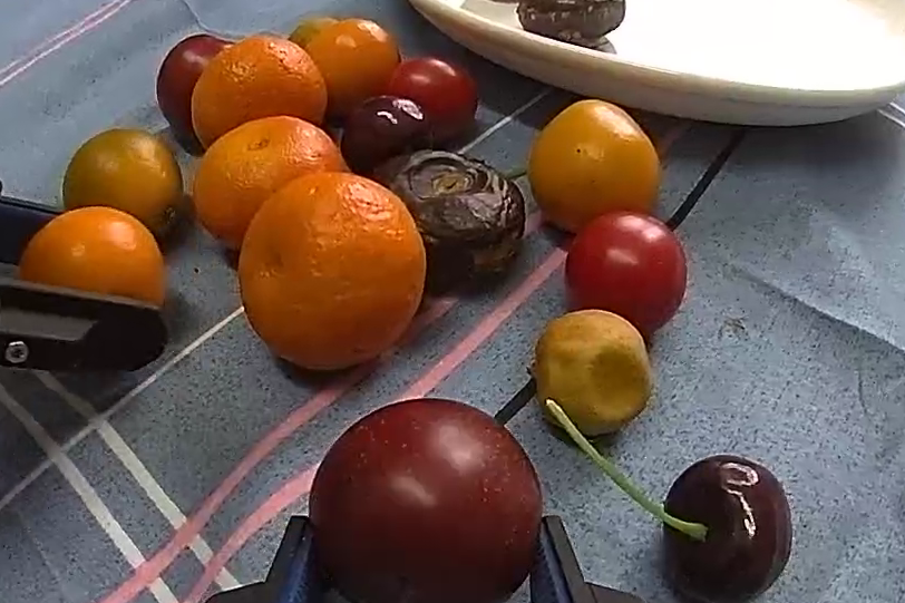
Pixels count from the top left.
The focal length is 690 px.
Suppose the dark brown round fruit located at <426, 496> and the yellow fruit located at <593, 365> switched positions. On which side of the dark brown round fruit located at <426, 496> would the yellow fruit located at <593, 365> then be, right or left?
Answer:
left
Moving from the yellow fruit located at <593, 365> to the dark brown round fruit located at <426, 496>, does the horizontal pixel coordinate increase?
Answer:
no
